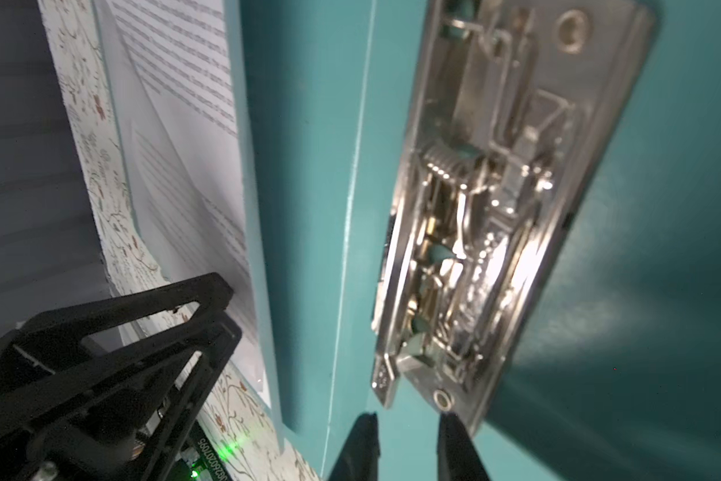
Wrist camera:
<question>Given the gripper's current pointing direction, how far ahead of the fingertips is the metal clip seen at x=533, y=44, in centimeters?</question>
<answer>0.6 cm</answer>
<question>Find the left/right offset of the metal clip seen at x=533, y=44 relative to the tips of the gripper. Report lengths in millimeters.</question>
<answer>right: 22 mm</answer>
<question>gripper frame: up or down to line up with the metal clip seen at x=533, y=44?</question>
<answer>up</answer>
